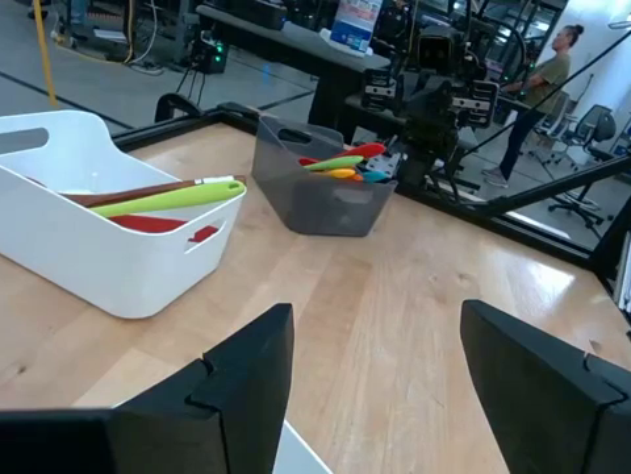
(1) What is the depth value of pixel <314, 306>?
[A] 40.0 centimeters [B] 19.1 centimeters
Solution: A
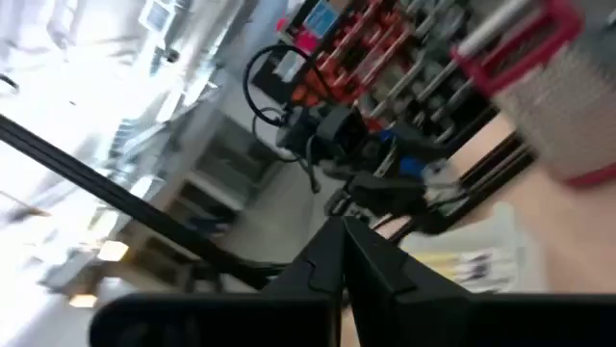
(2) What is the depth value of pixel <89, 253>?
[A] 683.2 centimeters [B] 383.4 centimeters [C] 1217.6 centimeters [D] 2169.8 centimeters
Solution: B
